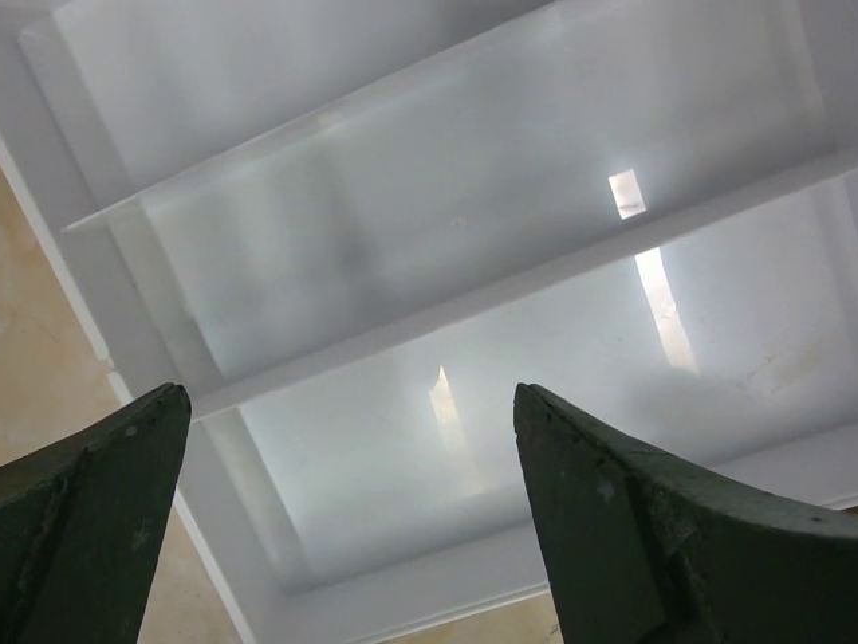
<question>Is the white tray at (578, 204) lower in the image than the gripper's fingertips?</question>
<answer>No.</answer>
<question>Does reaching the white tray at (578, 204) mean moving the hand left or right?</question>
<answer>Right.</answer>
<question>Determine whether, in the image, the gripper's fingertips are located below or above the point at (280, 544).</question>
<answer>Above.</answer>
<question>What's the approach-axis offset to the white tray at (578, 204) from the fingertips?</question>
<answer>89 mm.</answer>
